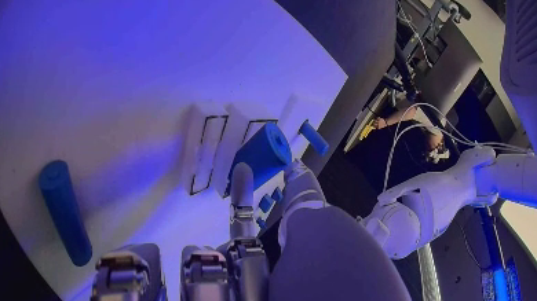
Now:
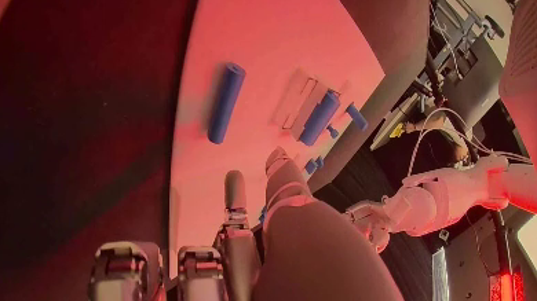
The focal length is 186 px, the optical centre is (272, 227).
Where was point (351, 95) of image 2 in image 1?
[302, 112]
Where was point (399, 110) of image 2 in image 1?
[369, 110]
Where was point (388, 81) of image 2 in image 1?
[353, 84]
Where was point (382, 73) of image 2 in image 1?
[344, 76]
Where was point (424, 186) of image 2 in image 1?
[404, 200]
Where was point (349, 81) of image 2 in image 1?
[294, 97]
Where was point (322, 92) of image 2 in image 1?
[243, 129]
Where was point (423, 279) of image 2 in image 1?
[410, 272]
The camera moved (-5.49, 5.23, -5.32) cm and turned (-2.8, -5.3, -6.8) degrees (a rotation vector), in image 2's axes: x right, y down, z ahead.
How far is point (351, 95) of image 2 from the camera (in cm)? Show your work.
In image 1: (302, 112)
Lens distortion: too large to triangulate
Depth by eye ≈ 25.6 cm
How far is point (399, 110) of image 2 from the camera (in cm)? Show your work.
In image 1: (369, 110)
Lens distortion: too large to triangulate
Depth by eye ≈ 134.7 cm
